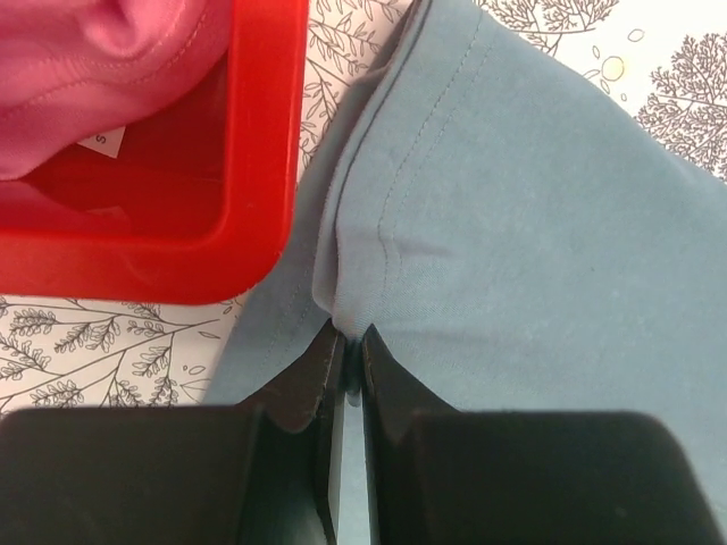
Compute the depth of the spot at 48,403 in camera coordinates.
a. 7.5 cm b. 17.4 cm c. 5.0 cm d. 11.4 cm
b
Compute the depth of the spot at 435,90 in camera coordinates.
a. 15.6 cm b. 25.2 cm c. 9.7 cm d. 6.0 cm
a
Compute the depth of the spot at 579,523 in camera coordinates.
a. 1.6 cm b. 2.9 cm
b
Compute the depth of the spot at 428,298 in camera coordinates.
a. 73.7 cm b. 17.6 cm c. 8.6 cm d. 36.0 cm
b
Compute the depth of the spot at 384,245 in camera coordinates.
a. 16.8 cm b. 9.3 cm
a
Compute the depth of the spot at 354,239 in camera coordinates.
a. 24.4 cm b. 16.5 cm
b
